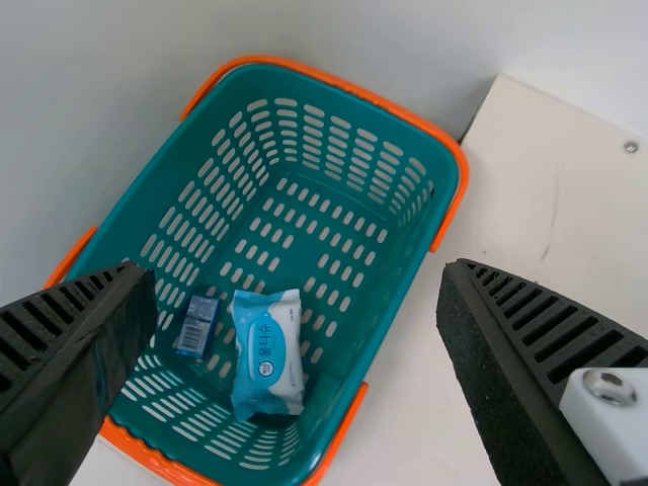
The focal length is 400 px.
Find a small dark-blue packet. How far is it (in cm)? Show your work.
Location: (197, 327)
Edges: (186, 355), (207, 296)
Size in pixels = sqrt((207 - 186)^2 + (355 - 296)^2) = 63 px
Real size ≈ 7.5 cm
Depth = focal length * real size / size in pixels = 400 * 7.5 / 63 = 47.6 cm
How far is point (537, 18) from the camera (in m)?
0.397
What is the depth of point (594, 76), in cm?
41.7
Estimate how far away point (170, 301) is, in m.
0.480
